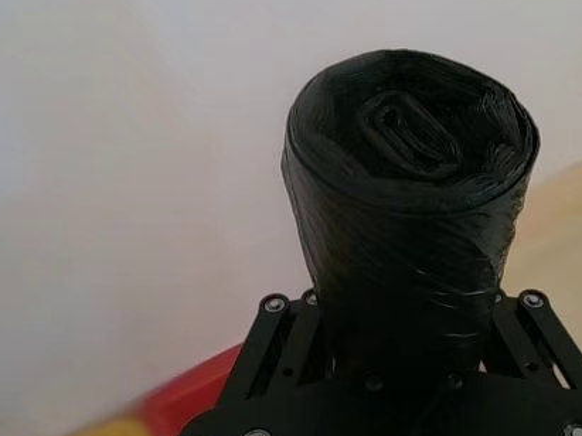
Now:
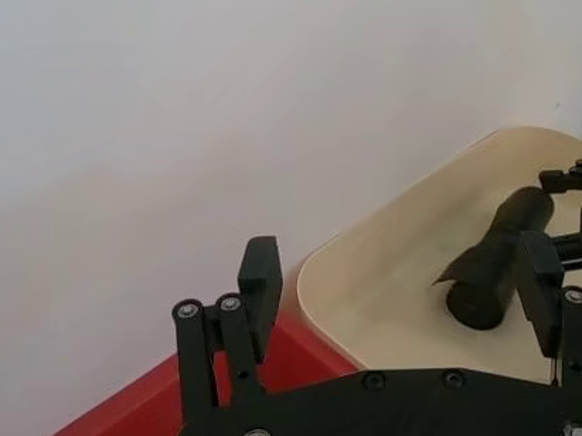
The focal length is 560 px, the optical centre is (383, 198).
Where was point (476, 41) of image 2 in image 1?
[575, 78]
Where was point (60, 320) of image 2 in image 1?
[230, 266]
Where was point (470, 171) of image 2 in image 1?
[555, 197]
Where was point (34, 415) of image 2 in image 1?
[199, 340]
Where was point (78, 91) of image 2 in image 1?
[278, 88]
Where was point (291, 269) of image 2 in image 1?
hidden
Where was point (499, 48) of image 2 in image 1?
out of view
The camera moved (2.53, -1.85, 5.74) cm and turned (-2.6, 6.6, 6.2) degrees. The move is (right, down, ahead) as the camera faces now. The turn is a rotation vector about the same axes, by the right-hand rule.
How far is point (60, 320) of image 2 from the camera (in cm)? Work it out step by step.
Match in image 1: (230, 266)
Lens distortion: small
With the camera's turn undone = (230, 266) rotated by (2.6, -6.6, -6.2) degrees = (167, 263)
Shift in x = 167 - 60 = 107 px
Pixels from centre = 167 - 383 = -216 px
Depth = (focal length * move right - pixels from centre * move ahead) / shift = (560 * 2.53 - (-216) * 5.74) / 107 = (1416.8 - (-1239.84)) / 107 = 2656.64 / 107 = 24.8 cm
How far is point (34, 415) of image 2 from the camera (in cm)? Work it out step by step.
Match in image 1: (199, 340)
Lens distortion: small
With the camera's turn undone = (199, 340) rotated by (2.6, -6.6, -6.2) degrees = (143, 342)
Shift in x = 143 - 34 = 109 px
Pixels from centre = 143 - 383 = -240 px
Depth = (focal length * move right - pixels from centre * move ahead) / shift = (560 * 2.53 - (-240) * 5.74) / 109 = (1416.8 - (-1377.6)) / 109 = 2794.4 / 109 = 25.6 cm
